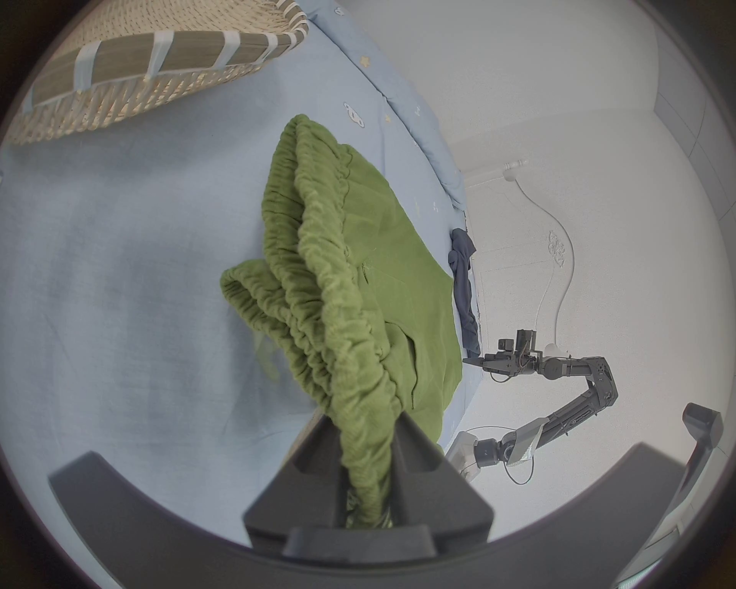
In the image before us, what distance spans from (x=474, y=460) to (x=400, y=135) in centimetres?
91.8

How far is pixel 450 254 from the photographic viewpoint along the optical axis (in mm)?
613

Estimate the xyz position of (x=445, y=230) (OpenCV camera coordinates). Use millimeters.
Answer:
(264, -220, 634)

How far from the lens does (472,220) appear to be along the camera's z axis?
124.1 centimetres

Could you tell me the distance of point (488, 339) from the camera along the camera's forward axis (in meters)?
1.072

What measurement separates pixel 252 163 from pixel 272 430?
190 millimetres

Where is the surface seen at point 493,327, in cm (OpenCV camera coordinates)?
(75.6, 19.5, 107.1)

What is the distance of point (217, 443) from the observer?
0.258 ft

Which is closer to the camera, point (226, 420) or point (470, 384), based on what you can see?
point (226, 420)

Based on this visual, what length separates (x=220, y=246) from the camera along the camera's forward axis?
0.101 meters

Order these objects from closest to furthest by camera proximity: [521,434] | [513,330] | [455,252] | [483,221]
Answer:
[521,434], [455,252], [513,330], [483,221]

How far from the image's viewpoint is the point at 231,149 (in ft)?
0.344

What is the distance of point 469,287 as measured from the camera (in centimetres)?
71.9

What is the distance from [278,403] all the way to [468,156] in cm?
200.5

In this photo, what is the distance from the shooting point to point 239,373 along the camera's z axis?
0.101m

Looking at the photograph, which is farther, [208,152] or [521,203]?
[521,203]

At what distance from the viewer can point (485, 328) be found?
1.100m

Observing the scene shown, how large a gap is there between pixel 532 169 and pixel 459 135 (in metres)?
0.752

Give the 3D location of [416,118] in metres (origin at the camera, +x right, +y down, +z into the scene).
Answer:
(0.159, -0.573, 0.503)

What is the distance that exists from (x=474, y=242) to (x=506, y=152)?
0.851 meters

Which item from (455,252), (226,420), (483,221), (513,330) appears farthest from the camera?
(483,221)

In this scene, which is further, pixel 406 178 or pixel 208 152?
pixel 406 178

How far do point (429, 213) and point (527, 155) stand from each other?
1433 mm
